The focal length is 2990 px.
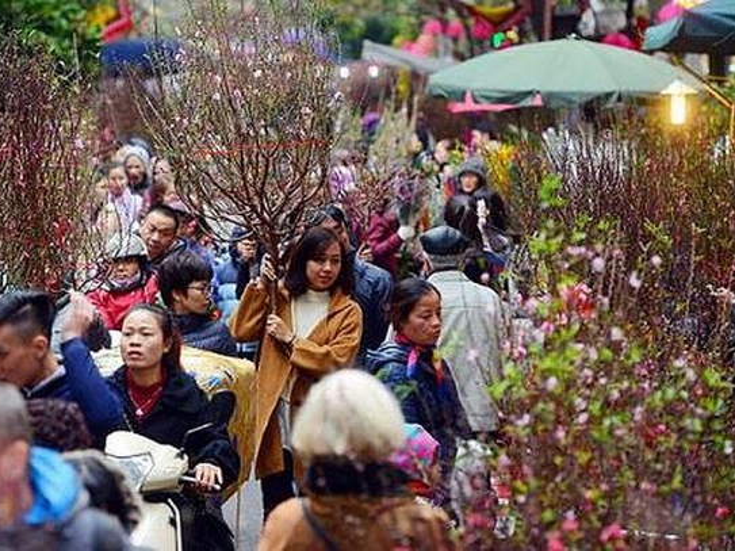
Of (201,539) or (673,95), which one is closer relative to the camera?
(201,539)

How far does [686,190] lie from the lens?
1841 centimetres

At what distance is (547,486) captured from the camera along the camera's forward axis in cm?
921

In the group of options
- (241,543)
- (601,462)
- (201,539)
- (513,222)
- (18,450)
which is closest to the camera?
(18,450)

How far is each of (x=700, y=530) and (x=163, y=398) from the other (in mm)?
3448

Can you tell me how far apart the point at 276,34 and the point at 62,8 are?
70.5 ft

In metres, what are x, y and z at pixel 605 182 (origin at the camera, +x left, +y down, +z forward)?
(-1.43, -0.56, 17.95)

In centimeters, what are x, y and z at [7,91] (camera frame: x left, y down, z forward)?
(187, -96, 1554)

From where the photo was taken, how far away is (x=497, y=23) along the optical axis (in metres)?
48.6

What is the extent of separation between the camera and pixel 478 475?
9.65m

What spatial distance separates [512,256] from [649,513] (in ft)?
29.3

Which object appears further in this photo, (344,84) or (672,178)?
(344,84)

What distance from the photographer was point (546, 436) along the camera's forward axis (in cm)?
935

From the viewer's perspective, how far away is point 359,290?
17.0m

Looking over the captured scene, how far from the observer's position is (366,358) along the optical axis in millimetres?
14855

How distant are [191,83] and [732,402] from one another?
22.8 feet

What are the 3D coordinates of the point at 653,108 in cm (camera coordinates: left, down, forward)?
(-298, -174, 3130)

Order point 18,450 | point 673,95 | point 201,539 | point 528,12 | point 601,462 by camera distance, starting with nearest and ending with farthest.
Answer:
point 18,450 → point 601,462 → point 201,539 → point 673,95 → point 528,12

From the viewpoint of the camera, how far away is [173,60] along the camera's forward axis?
18490mm

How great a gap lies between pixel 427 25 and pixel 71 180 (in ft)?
199

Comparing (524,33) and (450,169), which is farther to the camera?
(524,33)

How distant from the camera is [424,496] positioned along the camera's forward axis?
37.1ft

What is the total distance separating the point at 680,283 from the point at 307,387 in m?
1.98
